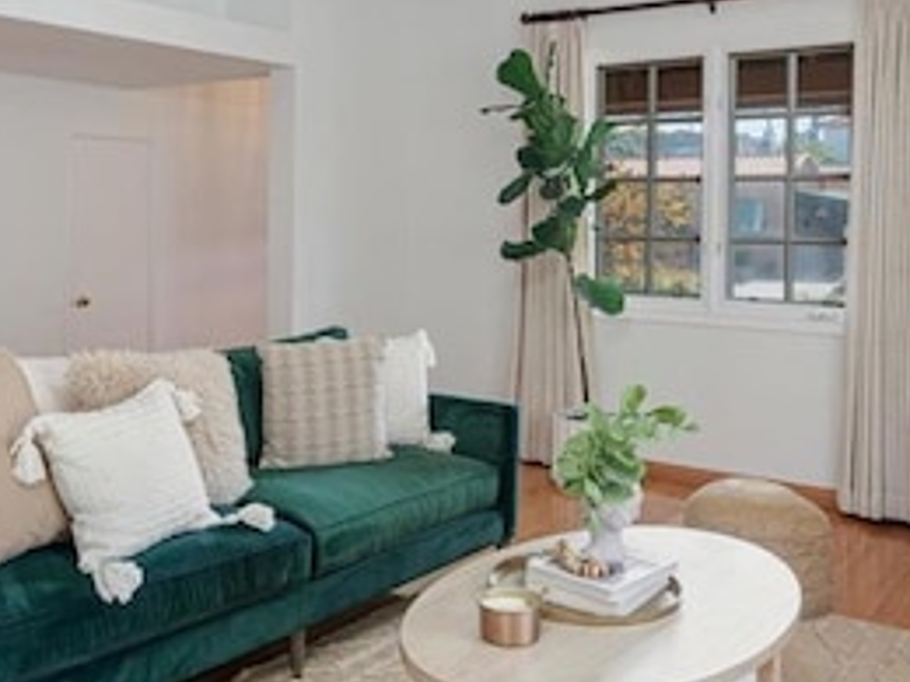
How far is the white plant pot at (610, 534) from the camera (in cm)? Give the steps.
Endpoints: (631, 491), (616, 567)
Actual size ≈ 18.7 cm
Size in the image = sqrt((631 - 616)^2 + (567 - 491)^2) = 77 px
Focal length ≈ 1020 px
Depth = focal length * actual size / size in the image = 1020 * 18.7 / 77 = 247.7 cm
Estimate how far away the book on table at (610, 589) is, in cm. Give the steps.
Endpoints: (523, 581), (669, 585)
Actual size ≈ 33.7 cm
Size in the image = sqrt((669 - 523)^2 + (585 - 581)^2) = 146 px
Depth = focal length * actual size / size in the image = 1020 * 33.7 / 146 = 235.4 cm
